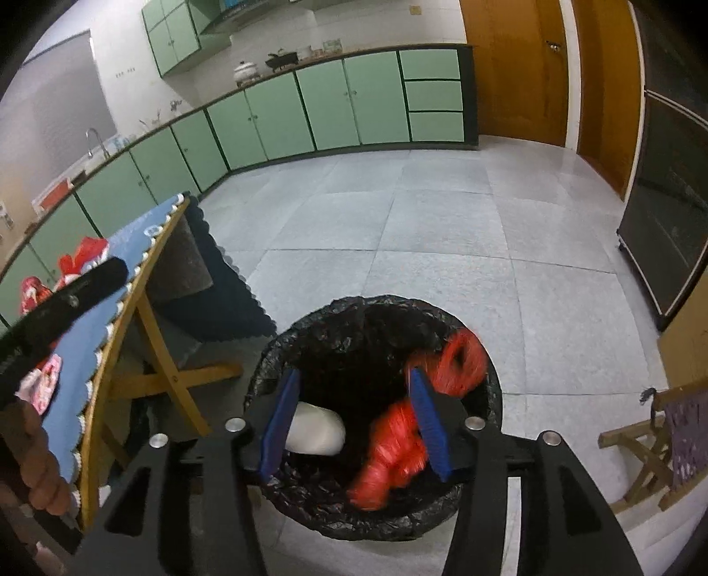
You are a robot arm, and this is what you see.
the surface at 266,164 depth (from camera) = 208cm
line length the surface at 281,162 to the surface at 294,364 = 213cm
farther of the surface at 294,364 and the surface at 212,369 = The surface at 212,369
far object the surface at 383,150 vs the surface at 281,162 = The surface at 281,162
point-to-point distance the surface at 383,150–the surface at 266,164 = 104cm
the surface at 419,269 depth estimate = 89cm
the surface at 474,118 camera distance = 137cm
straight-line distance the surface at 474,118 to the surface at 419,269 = 133cm
